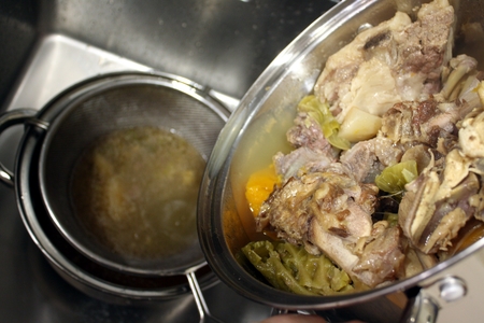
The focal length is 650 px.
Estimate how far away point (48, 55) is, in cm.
72.0
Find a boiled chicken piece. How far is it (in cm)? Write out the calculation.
Pixel: (335, 223)
Edge pixels: (278, 188), (401, 264)
Apparent size = sqrt((401 - 278)^2 + (264 - 188)^2) = 145 px
Actual size: about 10.6 cm
Distance = focal length * actual size / apparent size = 650 * 10.6 / 145 = 47.5 cm
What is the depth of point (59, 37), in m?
0.723
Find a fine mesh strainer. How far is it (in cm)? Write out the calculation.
Pixel: (112, 117)
Edge pixels: (77, 249), (159, 76)
Apparent size = sqrt((159 - 77)^2 + (249 - 76)^2) = 191 px
Actual size: about 19.8 cm
Distance = focal length * actual size / apparent size = 650 * 19.8 / 191 = 67.4 cm
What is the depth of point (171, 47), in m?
0.710
